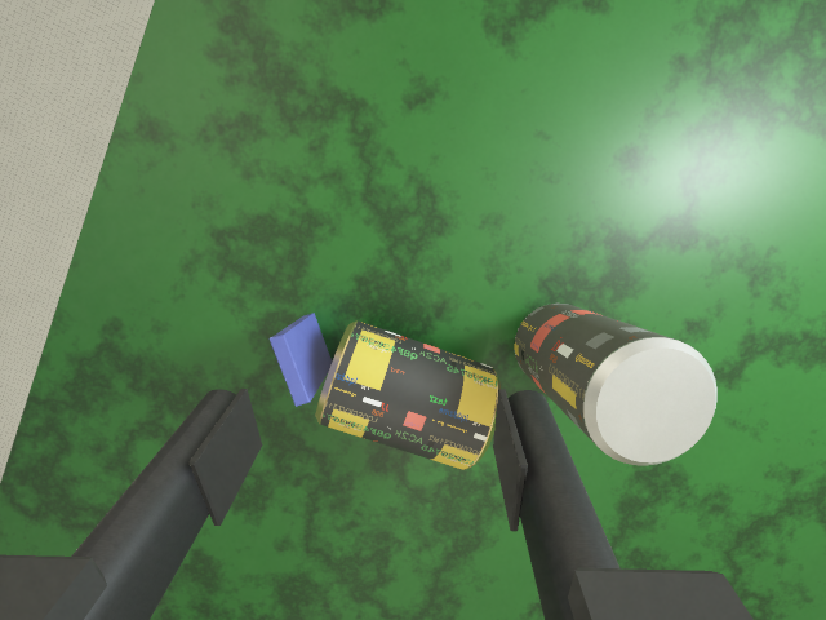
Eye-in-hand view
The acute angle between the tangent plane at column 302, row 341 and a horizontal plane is 90 degrees.
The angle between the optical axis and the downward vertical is 9 degrees.
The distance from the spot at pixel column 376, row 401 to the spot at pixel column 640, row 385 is 0.140 m.
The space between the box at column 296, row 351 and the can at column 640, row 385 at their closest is 0.144 m.
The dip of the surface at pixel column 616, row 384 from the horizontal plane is 0 degrees.
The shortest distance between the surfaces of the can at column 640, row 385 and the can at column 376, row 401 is 0.023 m.
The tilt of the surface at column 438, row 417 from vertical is 82 degrees.
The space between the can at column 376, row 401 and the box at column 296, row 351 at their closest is 0.004 m.
